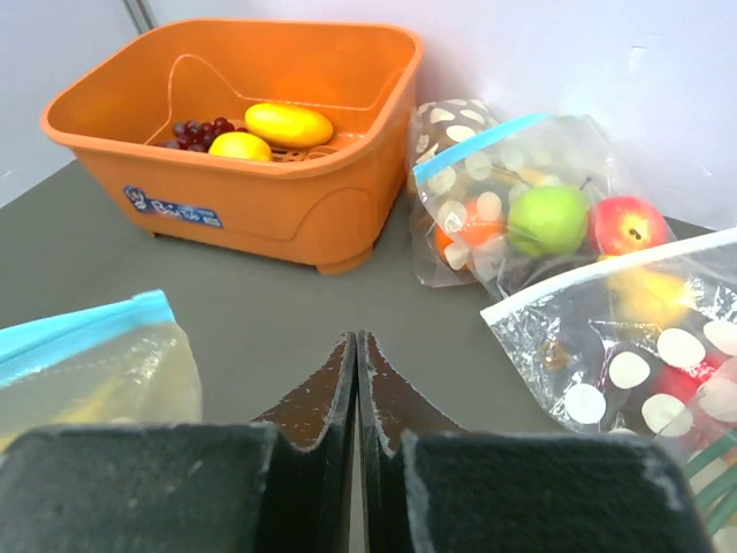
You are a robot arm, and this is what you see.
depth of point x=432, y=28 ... 52 centimetres
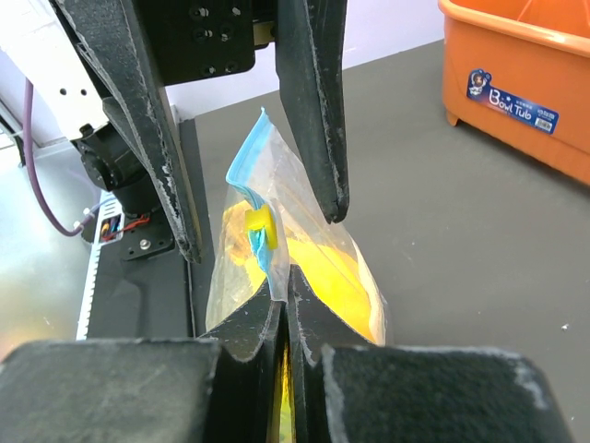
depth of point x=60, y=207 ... 58 centimetres
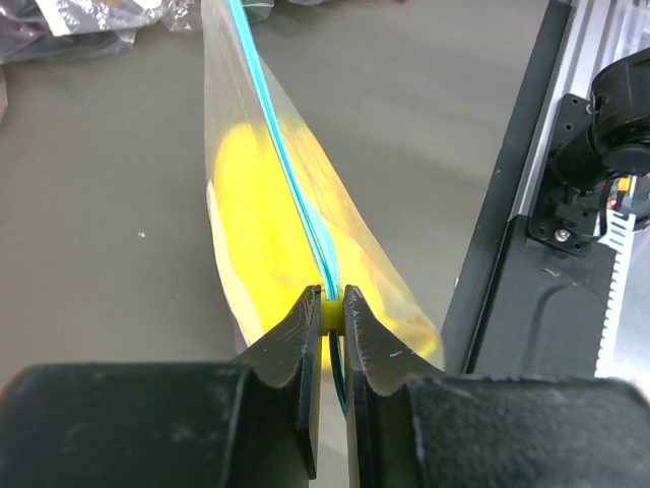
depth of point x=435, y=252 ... 41 centimetres
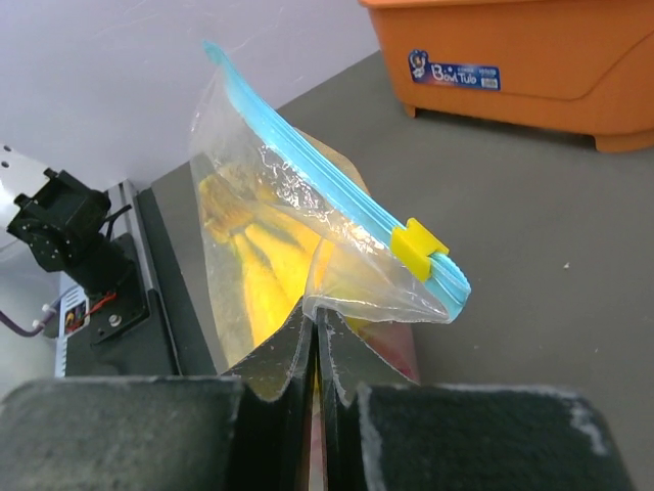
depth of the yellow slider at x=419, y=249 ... 10 centimetres
